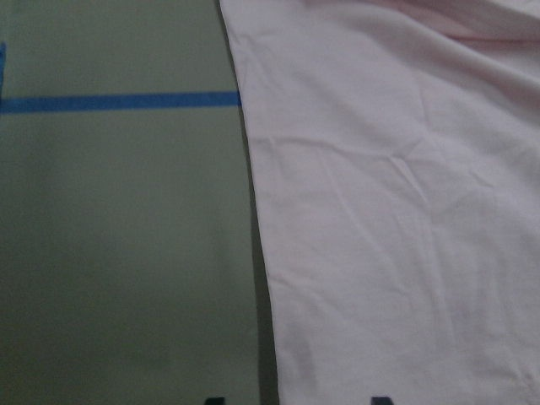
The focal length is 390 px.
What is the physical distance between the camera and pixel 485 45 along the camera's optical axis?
0.252m

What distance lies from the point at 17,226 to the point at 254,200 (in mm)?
127

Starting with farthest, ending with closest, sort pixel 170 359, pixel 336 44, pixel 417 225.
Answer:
pixel 336 44, pixel 417 225, pixel 170 359

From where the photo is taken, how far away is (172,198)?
21.6cm

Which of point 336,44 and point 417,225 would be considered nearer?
point 417,225

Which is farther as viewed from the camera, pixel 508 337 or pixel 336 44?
pixel 336 44

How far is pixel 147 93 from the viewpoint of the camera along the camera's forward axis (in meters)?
0.230

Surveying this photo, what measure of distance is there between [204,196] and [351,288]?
94 mm

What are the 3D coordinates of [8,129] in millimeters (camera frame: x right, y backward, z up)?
(-147, -219, 42)

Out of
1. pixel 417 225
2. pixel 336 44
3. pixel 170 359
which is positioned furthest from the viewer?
pixel 336 44

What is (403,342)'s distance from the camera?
20.6cm

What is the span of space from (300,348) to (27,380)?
0.446 feet

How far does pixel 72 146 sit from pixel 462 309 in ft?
0.763

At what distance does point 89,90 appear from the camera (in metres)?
0.228

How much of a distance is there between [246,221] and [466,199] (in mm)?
127

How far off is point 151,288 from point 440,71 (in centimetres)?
21.5

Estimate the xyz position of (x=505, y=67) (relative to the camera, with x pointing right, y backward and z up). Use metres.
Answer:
(0.149, -0.248, 0.087)

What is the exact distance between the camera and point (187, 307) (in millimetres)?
203

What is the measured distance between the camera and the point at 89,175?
0.712 feet

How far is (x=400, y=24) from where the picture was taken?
25.1 cm

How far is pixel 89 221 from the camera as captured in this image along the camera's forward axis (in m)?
0.211

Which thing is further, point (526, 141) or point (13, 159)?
point (526, 141)

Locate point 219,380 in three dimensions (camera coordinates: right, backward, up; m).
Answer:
(-0.025, -0.196, -0.088)
